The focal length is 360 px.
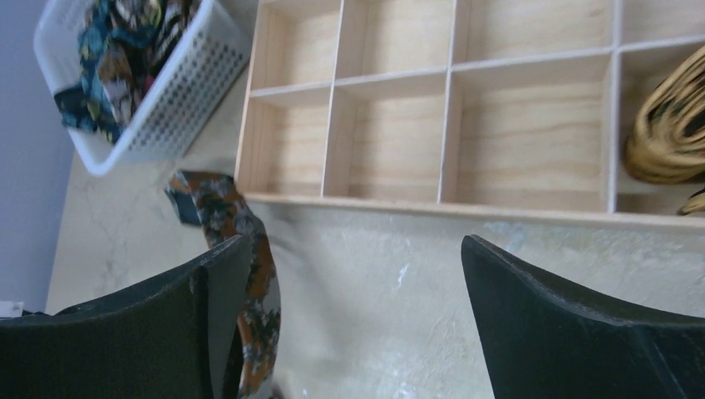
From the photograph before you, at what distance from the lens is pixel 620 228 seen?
0.783 feet

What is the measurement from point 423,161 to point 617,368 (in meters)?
0.281

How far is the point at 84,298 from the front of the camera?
1.915 feet

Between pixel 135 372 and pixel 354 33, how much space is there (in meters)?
0.356

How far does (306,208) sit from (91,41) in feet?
1.241

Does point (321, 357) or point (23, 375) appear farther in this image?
point (321, 357)

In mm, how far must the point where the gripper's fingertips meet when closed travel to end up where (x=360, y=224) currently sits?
210

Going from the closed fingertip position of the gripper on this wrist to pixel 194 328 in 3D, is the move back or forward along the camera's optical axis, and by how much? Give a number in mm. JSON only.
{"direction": "back", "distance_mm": 51}

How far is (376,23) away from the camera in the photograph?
1.230 ft

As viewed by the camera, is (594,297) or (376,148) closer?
(594,297)

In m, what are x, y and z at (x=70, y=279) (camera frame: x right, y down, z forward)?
(-0.496, 0.127, 0.612)

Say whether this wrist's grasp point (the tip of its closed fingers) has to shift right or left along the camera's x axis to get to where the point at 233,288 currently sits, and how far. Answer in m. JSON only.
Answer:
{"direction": "left", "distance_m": 0.044}

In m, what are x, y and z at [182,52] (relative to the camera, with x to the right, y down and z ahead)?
(-0.178, -0.154, 0.360)

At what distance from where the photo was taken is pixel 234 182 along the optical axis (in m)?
0.374

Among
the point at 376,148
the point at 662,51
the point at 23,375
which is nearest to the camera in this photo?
the point at 23,375

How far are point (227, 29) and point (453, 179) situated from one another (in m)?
0.300

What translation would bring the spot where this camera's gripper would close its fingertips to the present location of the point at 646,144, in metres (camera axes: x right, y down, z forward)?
(0.166, -0.050, 0.054)

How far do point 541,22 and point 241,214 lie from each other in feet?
1.026

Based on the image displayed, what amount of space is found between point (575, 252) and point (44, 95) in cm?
84.5

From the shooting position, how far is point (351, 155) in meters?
0.366

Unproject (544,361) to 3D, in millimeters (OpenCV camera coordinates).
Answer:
(44, 37, 84)

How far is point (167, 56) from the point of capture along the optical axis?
17.07 inches

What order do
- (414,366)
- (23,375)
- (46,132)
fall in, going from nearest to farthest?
(23,375) → (414,366) → (46,132)

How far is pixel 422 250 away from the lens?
0.327 m

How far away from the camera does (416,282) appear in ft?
1.068

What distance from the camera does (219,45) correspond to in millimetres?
404

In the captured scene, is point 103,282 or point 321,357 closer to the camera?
point 321,357
